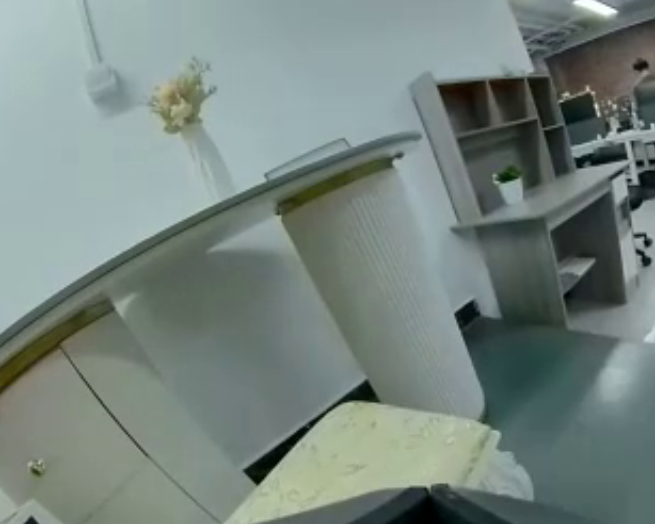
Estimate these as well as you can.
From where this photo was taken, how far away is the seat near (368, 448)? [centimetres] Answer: 32.2 centimetres
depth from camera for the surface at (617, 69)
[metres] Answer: 3.484 metres
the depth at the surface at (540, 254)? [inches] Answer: 39.3 inches
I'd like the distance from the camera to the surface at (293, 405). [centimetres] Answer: 105.4 centimetres
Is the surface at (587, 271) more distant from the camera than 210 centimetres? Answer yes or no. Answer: no
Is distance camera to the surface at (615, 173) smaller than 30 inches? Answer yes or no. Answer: no
